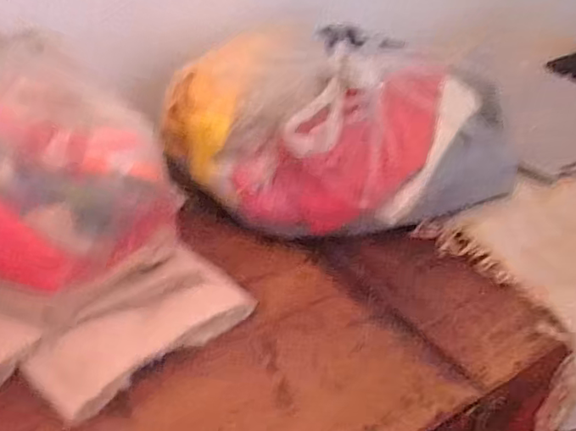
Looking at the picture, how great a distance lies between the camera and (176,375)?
410 millimetres

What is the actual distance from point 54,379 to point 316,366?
7.36 inches

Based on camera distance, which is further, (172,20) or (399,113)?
(172,20)

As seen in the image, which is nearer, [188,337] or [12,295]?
[12,295]

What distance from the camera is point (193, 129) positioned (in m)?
0.553

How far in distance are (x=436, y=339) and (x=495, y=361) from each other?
46mm

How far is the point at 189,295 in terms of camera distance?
0.457m

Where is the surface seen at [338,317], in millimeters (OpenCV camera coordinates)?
(41, 85, 486)

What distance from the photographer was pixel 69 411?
36.8 centimetres

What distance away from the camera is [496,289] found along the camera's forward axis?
528 mm

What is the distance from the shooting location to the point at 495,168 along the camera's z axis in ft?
1.974

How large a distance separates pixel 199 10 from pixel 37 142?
0.379m

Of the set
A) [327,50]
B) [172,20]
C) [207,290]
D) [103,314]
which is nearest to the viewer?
[103,314]

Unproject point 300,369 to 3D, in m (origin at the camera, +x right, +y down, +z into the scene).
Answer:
(0.009, 0.114, 0.430)

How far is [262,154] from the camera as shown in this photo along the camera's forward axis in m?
0.540

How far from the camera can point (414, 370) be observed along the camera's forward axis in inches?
17.47

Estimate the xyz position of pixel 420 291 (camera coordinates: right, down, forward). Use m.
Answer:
(0.115, 0.068, 0.523)

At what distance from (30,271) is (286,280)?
228 millimetres

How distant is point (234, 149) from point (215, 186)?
0.128 feet

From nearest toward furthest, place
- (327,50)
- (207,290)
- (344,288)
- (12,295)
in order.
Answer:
1. (12,295)
2. (207,290)
3. (344,288)
4. (327,50)

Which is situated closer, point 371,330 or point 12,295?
point 12,295

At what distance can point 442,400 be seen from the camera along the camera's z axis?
0.420 meters

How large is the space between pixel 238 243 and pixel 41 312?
22.0 cm
